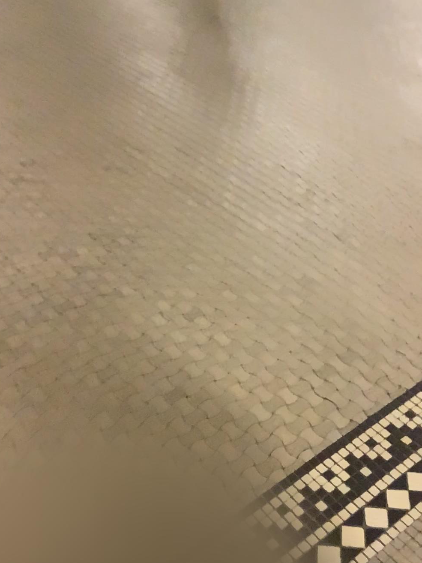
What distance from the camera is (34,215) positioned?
213 centimetres

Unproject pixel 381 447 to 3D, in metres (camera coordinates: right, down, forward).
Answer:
(0.35, 0.34, 1.40)

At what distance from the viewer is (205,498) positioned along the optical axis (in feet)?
4.30

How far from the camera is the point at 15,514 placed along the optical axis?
1.29 m

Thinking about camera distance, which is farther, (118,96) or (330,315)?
(118,96)

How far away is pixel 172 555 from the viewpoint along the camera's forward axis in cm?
121

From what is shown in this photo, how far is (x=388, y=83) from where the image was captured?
294 centimetres

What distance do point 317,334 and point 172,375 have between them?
1.23 ft

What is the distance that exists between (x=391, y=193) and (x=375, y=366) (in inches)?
32.2

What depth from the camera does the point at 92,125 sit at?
2651 mm

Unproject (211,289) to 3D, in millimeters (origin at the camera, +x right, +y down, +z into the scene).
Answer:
(2, 21, 1819)

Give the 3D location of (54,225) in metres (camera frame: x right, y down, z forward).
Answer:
(-0.47, -0.17, 2.09)

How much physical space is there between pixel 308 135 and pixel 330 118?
17 centimetres

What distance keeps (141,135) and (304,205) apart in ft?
2.52

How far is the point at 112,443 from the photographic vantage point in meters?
1.42

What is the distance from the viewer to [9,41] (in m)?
3.40

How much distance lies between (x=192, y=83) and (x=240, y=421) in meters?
1.92

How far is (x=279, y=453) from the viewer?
4.56ft

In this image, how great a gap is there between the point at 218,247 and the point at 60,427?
746mm
